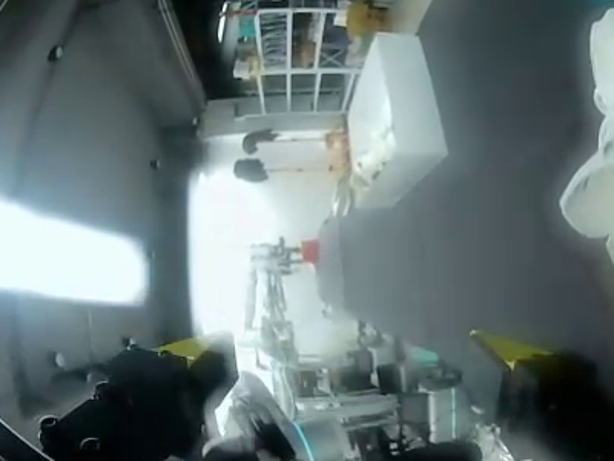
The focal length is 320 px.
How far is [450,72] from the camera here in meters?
0.471

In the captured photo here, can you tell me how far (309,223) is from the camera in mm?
4896

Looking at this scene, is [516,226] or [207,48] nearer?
[516,226]

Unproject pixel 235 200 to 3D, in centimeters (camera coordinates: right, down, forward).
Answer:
(-112.8, -46.0, 500.3)

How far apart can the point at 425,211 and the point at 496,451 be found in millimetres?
1757

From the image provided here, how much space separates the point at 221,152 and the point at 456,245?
16.805 feet

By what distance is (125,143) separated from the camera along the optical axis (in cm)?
386.0

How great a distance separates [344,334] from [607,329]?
14.636 ft

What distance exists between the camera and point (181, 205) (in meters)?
4.945

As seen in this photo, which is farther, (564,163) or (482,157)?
(482,157)

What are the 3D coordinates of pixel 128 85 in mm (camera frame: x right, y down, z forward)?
(-2569, -1945, 3696)

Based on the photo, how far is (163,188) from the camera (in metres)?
4.982

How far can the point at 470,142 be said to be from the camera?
442 mm

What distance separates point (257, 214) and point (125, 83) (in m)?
2.804

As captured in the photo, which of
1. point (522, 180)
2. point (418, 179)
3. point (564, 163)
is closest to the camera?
point (564, 163)

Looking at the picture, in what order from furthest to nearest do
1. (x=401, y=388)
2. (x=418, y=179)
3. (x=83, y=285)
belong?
(x=83, y=285)
(x=401, y=388)
(x=418, y=179)

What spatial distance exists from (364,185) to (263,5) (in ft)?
10.484

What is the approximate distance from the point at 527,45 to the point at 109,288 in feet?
13.467

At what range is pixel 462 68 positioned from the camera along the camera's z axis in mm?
429

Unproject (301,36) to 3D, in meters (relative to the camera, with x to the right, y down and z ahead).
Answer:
(-0.143, -2.422, 3.555)

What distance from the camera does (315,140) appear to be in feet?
17.017

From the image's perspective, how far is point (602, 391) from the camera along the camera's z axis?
0.186 meters

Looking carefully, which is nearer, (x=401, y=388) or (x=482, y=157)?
(x=482, y=157)
